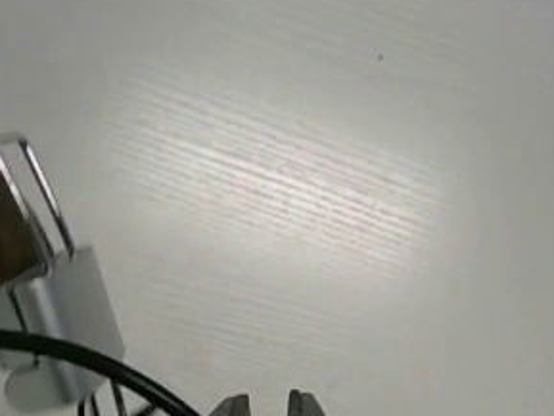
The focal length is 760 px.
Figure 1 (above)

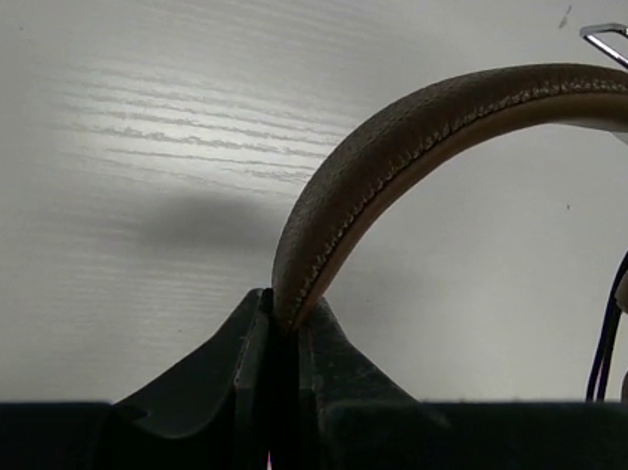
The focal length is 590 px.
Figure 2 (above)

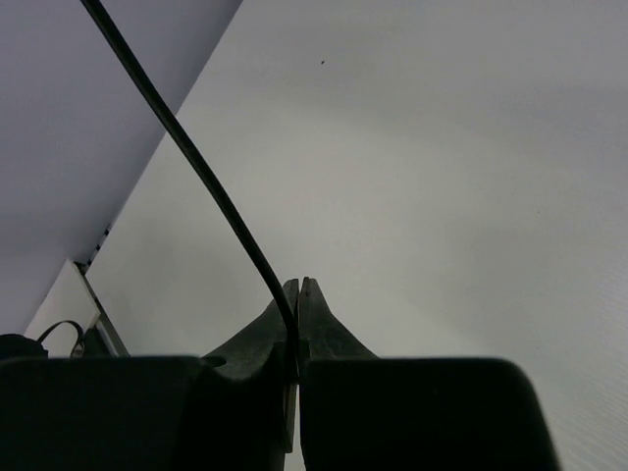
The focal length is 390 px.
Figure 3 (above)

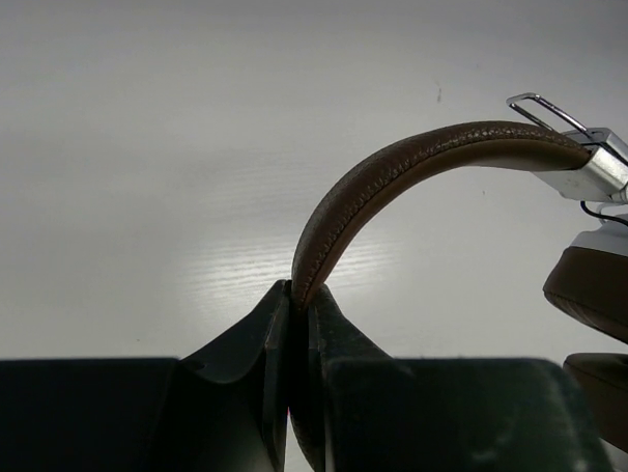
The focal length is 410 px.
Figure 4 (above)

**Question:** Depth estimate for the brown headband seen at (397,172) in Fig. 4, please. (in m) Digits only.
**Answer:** 0.117

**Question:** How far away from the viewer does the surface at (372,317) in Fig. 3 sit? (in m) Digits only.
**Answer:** 0.289

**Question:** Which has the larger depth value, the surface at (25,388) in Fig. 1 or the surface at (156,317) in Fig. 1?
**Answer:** surface at (156,317) in Fig. 1

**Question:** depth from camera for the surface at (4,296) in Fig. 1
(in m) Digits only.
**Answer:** 0.146

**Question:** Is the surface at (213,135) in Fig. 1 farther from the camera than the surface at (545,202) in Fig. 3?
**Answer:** yes

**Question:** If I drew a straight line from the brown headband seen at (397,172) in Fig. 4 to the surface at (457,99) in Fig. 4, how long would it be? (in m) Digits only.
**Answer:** 0.358

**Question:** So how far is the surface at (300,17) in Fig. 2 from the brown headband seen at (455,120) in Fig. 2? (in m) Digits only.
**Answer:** 0.171

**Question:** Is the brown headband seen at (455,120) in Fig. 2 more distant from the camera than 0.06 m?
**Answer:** yes

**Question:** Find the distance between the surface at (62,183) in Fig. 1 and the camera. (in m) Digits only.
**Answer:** 0.316

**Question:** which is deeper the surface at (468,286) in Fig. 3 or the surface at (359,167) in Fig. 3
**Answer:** surface at (359,167) in Fig. 3

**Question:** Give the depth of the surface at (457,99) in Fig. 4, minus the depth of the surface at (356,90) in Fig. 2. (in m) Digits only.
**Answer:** 0.149

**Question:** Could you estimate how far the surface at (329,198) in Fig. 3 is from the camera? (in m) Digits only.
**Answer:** 0.356

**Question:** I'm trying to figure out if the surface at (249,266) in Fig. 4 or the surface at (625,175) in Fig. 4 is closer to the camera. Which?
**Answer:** surface at (625,175) in Fig. 4

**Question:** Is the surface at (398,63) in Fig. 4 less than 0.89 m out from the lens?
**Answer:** yes

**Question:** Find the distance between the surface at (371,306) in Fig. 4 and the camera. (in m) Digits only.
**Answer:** 0.313

